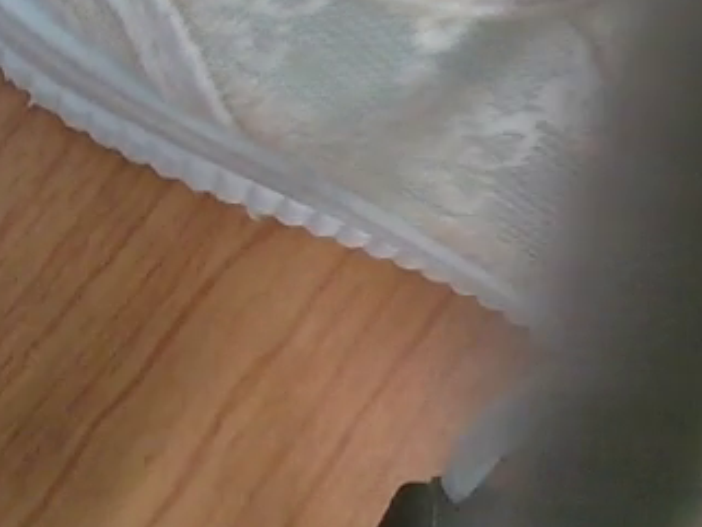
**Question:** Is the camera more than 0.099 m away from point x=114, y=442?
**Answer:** Yes

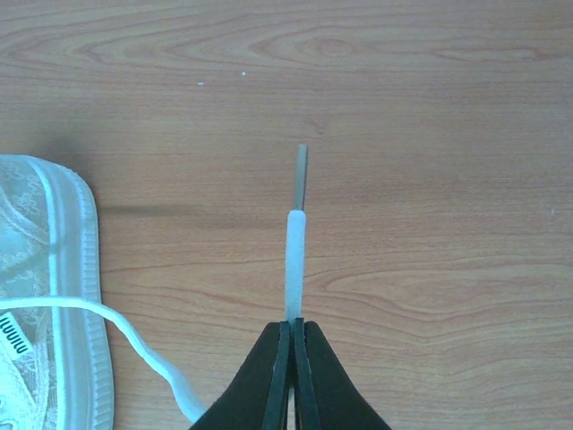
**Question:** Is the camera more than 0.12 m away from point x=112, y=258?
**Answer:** Yes

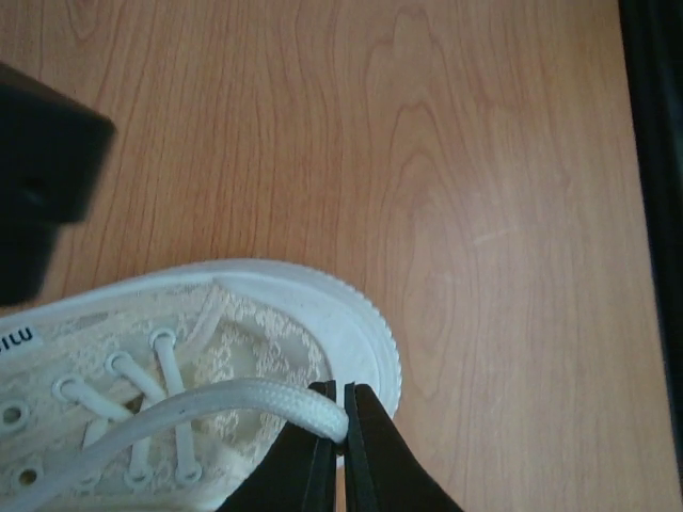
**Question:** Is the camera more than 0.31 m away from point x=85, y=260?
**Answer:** No

